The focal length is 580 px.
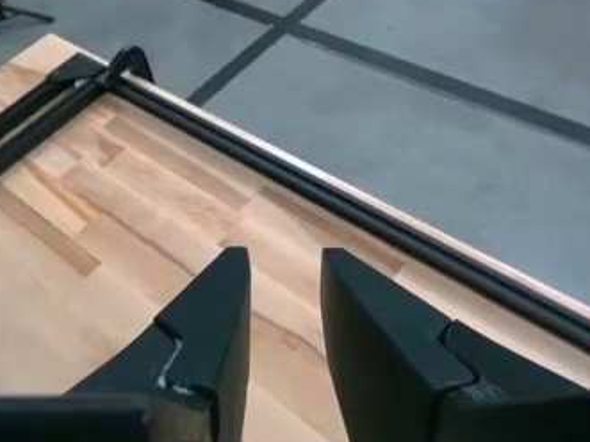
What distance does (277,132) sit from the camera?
191.5 centimetres

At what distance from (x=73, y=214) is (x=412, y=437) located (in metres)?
0.622

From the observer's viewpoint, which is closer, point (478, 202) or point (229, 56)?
point (478, 202)

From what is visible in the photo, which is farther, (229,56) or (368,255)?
(229,56)

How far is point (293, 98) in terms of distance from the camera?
2.002 meters

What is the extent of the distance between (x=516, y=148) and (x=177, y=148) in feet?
4.549

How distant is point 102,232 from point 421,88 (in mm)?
1583

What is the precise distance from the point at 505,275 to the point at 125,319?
353 mm

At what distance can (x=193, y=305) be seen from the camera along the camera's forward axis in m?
0.079

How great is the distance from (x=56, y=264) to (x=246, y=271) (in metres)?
0.559

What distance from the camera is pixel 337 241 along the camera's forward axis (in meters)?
0.588

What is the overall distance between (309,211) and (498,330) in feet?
0.691

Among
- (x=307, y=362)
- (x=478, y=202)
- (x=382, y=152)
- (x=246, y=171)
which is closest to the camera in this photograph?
(x=307, y=362)

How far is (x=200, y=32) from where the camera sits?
2273 mm

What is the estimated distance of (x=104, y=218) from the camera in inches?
24.71

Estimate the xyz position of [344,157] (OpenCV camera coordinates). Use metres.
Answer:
(0.151, -0.200, 1.830)

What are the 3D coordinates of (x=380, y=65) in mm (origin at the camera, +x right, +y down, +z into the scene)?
(301, -559, 2074)

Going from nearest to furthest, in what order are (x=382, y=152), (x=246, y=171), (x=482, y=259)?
1. (x=482, y=259)
2. (x=246, y=171)
3. (x=382, y=152)

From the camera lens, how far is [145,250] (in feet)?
1.962

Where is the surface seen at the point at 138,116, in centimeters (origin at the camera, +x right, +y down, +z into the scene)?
(-20.1, -13.3, 72.1)

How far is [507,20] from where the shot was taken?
2.166 metres

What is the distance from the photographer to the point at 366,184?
176.0 centimetres
